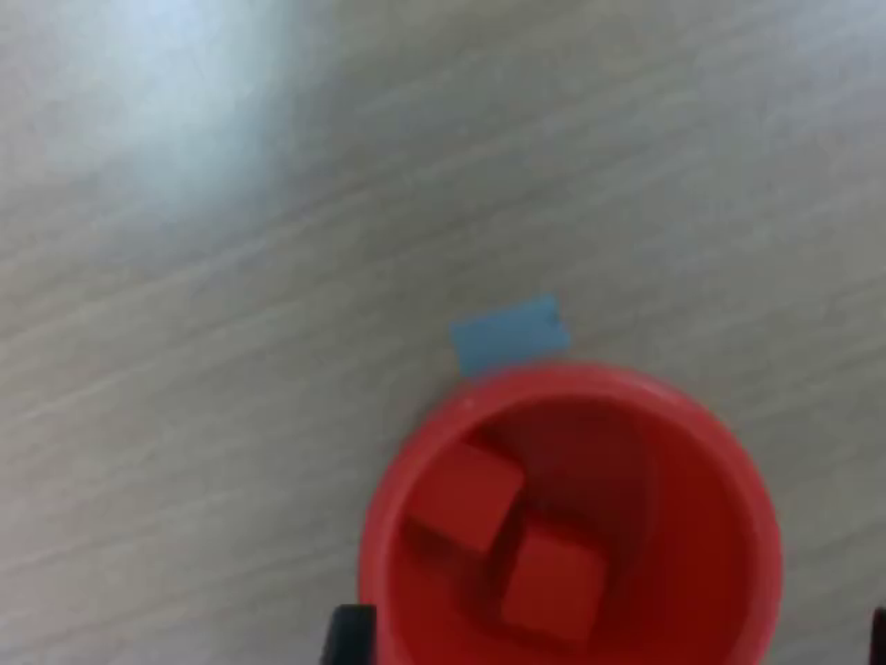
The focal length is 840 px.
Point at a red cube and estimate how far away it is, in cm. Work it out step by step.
Position in the image: (463, 499)
Endpoints: (443, 536), (487, 450)
Size in the image = √((487 - 443)² + (536 - 450)²) = 97 px
Physical size ≈ 2.8 cm
Depth = focal length × physical size / size in the image = 840 × 2.8 / 97 = 24.2 cm
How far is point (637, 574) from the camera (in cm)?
25.3
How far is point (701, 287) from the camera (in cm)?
25.8
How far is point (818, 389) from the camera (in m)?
0.263
